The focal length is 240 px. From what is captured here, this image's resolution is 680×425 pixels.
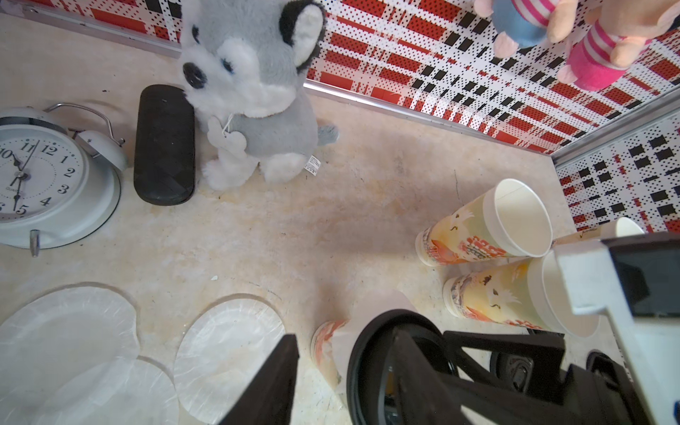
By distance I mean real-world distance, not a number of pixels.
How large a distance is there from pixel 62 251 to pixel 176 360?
0.548ft

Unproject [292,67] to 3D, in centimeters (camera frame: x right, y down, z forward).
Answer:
(-4.5, -11.8, 21.2)

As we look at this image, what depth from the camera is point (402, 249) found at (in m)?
0.406

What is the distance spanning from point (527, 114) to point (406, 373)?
722mm

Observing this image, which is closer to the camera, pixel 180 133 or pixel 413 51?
pixel 180 133

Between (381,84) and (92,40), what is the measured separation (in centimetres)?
47.9

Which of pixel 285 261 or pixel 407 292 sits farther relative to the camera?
pixel 407 292

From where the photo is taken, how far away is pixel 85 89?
0.320 metres

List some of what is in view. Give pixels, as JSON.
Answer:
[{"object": "black oblong glasses case", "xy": [163, 146]}, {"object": "white twin-bell alarm clock", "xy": [39, 176]}]

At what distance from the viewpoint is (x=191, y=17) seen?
7.60 inches

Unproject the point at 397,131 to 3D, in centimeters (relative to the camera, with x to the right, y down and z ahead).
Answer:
(11.1, -15.1, 49.3)

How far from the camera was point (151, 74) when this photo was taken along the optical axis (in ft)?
1.169

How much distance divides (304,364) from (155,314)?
0.182 metres

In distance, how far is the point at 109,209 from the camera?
27.8 centimetres

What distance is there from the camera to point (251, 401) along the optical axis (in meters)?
0.062

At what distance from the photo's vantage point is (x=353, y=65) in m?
0.476

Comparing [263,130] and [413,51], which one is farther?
[413,51]

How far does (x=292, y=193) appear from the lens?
1.220 ft
